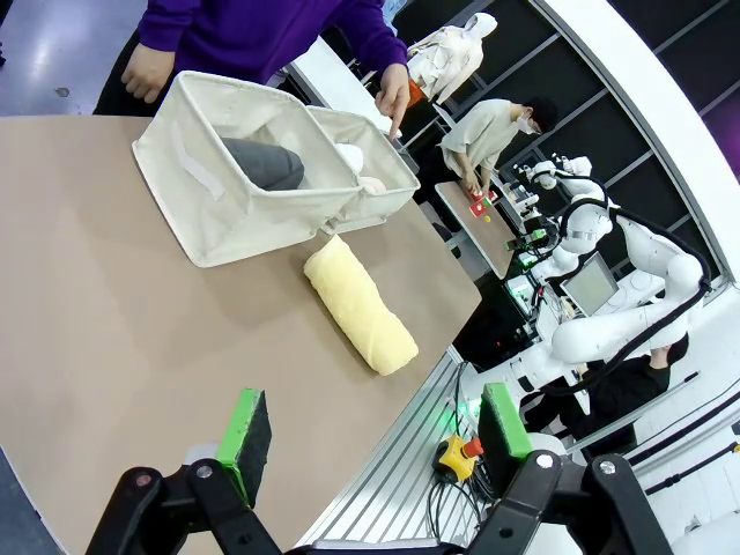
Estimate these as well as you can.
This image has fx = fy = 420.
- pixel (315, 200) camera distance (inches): 21.8
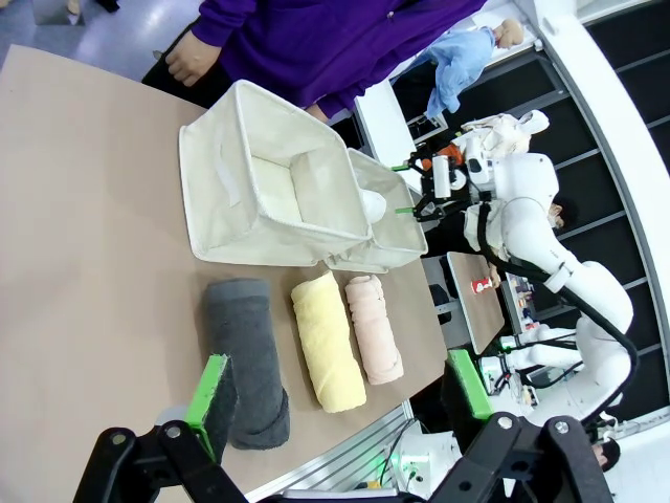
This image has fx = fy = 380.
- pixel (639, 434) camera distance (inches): 113.8
